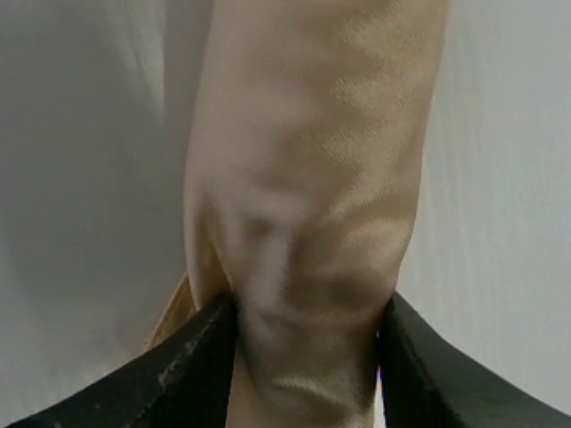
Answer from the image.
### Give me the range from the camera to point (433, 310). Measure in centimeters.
It's 18.3 cm away.

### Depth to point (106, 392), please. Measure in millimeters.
Its depth is about 86 mm.

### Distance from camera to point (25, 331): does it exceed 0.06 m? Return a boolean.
true

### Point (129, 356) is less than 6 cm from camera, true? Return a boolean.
false

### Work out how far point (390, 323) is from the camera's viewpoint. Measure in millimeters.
Point (390, 323) sits about 121 mm away.

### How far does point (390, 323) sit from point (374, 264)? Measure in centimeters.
roughly 1.4 cm

